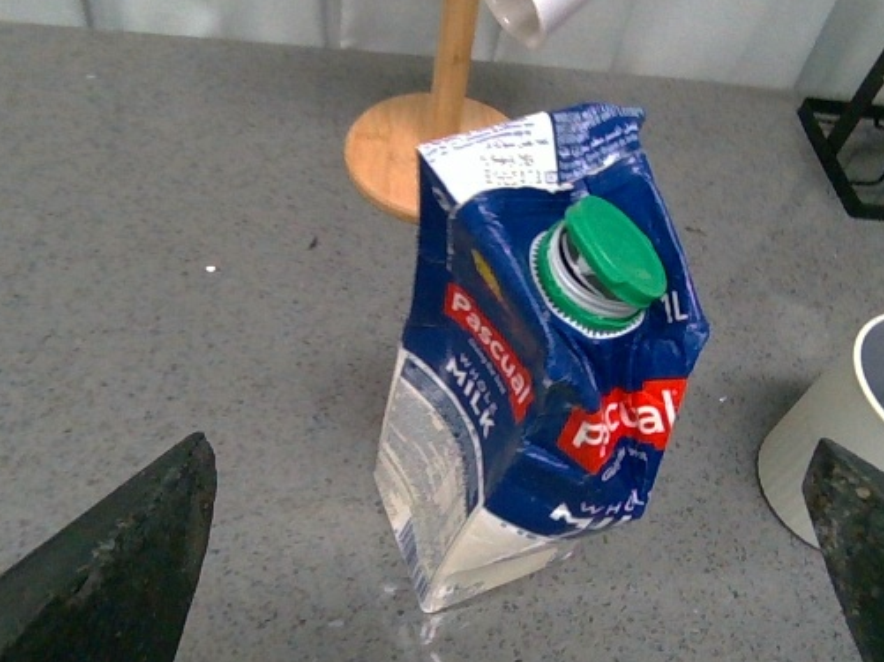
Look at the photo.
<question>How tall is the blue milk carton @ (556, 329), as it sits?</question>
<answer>20.0 centimeters</answer>
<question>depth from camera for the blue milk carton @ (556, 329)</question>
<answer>16.6 centimeters</answer>
